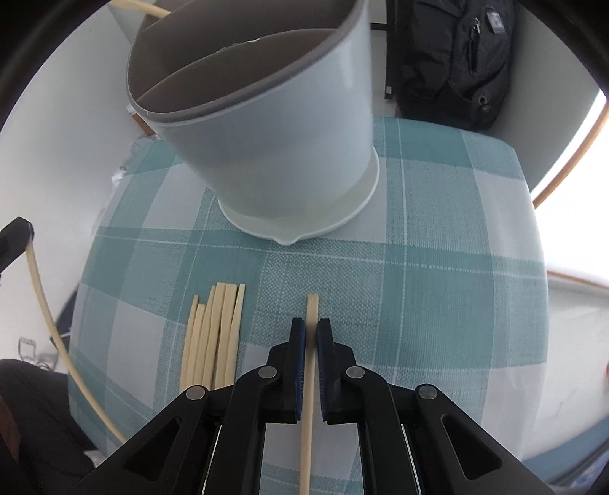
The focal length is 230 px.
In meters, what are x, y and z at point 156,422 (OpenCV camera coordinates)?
(-0.046, 0.047, 0.046)

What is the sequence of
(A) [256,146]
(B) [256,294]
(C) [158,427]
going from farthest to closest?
(B) [256,294]
(A) [256,146]
(C) [158,427]

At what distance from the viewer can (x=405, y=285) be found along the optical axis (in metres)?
0.126

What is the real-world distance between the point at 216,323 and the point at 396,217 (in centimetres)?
13.2

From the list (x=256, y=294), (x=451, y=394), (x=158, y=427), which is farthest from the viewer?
(x=256, y=294)

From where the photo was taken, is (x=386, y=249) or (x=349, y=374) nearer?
(x=349, y=374)

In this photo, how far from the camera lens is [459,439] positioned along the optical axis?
0.044 meters

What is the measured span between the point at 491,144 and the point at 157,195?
32.8 cm

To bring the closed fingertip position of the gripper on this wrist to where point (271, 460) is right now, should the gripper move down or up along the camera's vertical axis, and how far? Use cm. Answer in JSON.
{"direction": "down", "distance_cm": 8.0}

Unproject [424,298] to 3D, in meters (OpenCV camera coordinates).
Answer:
(0.064, 0.019, 0.122)

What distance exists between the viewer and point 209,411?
61mm

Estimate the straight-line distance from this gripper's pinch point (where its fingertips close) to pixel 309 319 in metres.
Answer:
0.007

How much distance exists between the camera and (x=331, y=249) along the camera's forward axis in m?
0.142

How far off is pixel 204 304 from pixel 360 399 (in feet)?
0.382

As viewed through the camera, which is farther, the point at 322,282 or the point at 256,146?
the point at 322,282

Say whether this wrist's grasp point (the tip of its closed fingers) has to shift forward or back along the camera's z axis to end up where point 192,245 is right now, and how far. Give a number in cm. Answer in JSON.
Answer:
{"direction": "forward", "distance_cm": 3.3}

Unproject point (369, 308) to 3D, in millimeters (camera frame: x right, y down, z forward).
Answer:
(32, 24, 126)

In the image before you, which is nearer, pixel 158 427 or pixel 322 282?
pixel 158 427

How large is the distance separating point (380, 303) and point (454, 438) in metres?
0.085

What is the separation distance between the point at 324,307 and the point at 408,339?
50 millimetres

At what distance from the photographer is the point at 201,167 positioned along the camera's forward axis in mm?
86

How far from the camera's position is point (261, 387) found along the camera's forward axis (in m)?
0.070

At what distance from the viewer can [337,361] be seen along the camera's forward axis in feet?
0.284

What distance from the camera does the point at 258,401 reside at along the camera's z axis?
0.207 feet

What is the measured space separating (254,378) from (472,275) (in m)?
0.131

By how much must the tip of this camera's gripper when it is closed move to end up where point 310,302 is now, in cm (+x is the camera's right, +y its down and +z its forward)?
(-0.2, -1.5, 0.2)

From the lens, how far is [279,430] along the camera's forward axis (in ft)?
0.358
